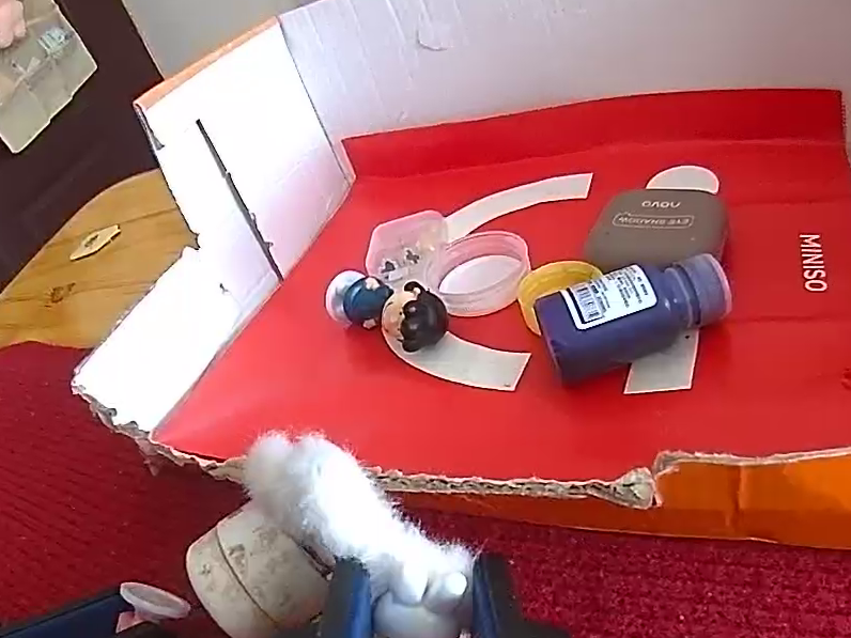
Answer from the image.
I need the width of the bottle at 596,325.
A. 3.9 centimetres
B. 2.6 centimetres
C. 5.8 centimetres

B

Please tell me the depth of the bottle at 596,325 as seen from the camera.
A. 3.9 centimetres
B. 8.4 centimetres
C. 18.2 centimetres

C

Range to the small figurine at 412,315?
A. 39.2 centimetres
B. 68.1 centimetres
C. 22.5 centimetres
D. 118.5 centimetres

C

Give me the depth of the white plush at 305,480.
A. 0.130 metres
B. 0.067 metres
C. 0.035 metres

A

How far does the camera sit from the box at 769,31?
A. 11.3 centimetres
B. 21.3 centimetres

B

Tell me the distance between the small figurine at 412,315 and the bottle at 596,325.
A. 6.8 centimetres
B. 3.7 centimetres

A

